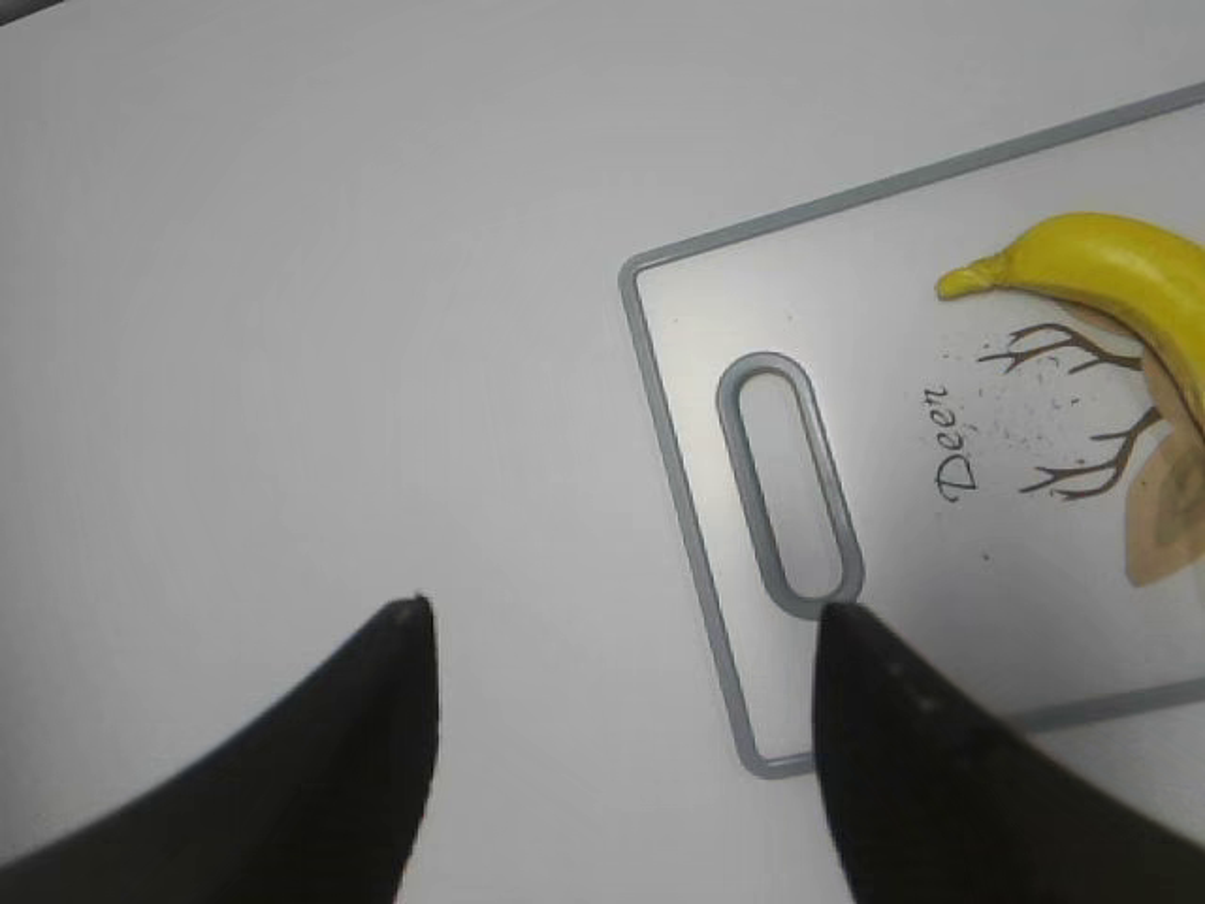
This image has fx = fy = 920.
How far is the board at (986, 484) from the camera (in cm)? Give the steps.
Physical span ≈ 22.2 cm
Edges: (909, 174), (1048, 730)
Span in the image = √((1048 − 909)² + (730 − 174)²) = 573 px
Depth = focal length × physical span / span in the image = 920 × 22.2 / 573 = 35.6 cm
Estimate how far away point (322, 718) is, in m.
0.09
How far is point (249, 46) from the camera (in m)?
0.46
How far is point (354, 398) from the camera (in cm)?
43.0
